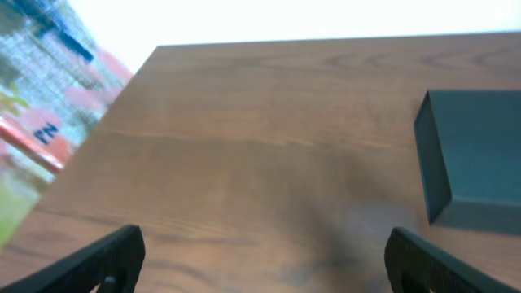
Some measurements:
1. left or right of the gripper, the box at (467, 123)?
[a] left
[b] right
b
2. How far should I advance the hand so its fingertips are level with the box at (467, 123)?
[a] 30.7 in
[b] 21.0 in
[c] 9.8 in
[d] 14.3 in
c
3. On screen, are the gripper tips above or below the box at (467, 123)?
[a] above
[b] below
b
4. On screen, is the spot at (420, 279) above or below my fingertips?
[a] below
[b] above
a
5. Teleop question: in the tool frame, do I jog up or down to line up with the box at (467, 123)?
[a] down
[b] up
a
